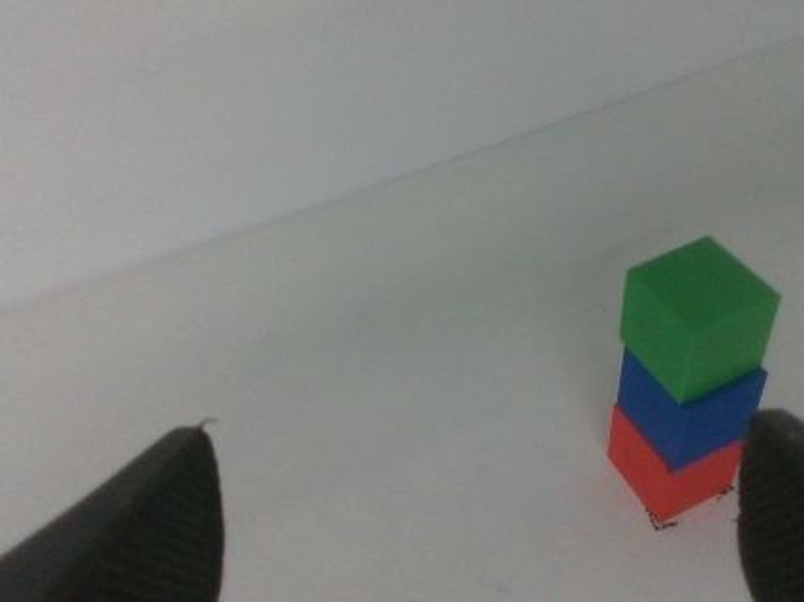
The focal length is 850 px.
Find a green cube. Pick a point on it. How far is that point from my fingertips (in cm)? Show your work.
Where the fingertips would meet: at (479, 485), depth ≈ 11.9 cm
Green cube: at (701, 307), depth ≈ 38.6 cm
Forward = object depth − fingertip depth = 38.6 − 11.9 = 26.7 cm
Right of the fingertips ≈ 10.9 cm
Down from the fingertips ≈ -1.1 cm
Straight-line distance = √(forward² + right² + down²) = √(26.7² + 10.9² + (-1.1)²) = 28.9 cm
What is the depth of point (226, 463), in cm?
52.8
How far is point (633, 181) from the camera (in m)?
0.715
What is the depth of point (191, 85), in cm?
60.5
